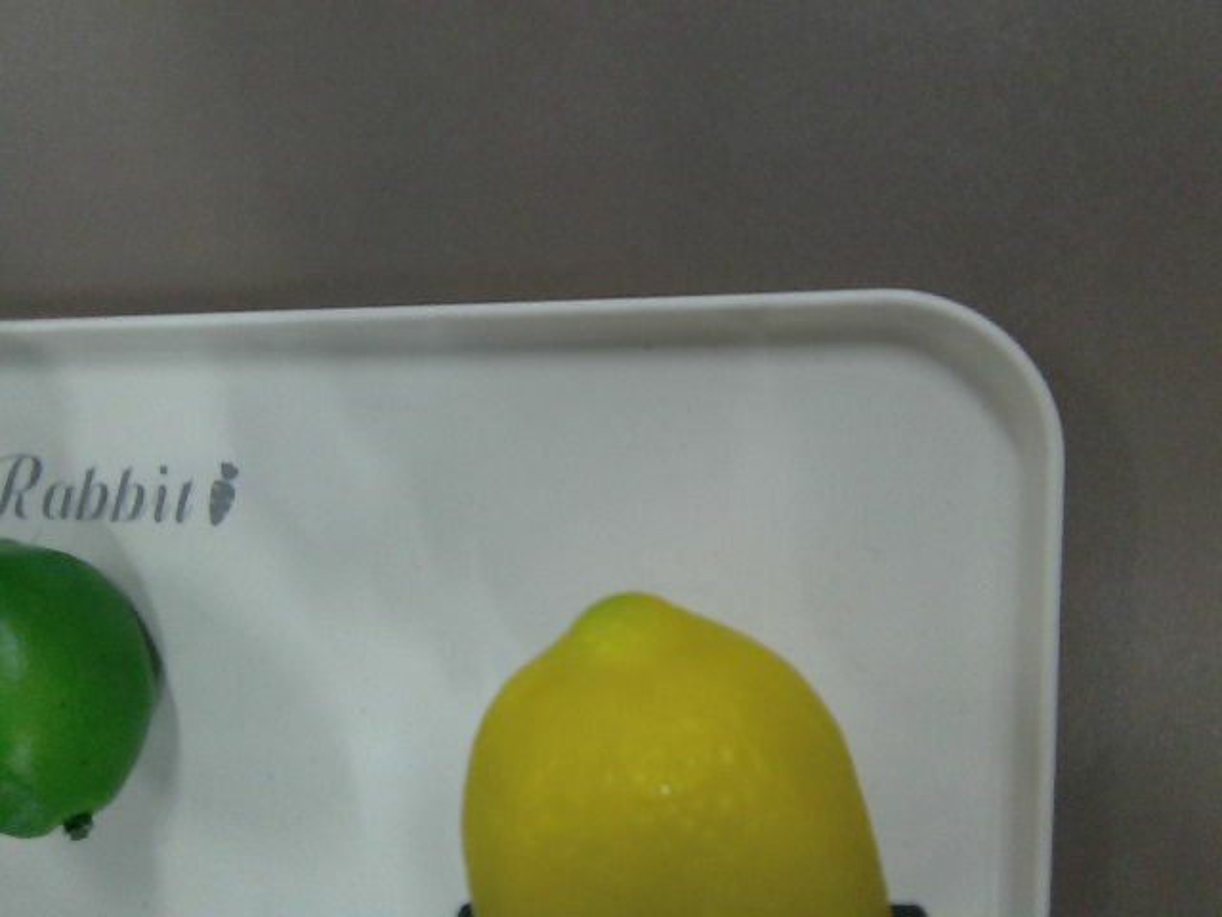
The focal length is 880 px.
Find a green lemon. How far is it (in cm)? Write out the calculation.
Location: (79, 663)
Edge pixels: (79, 560), (79, 837)
Apparent size = 837 - 560 = 277 px
Real size ≈ 6.8 cm
Distance from the camera = focal length * real size / apparent size = 880 * 6.8 / 277 = 21.6 cm
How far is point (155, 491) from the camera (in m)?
0.232
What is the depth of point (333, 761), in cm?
22.8
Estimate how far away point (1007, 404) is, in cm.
17.9
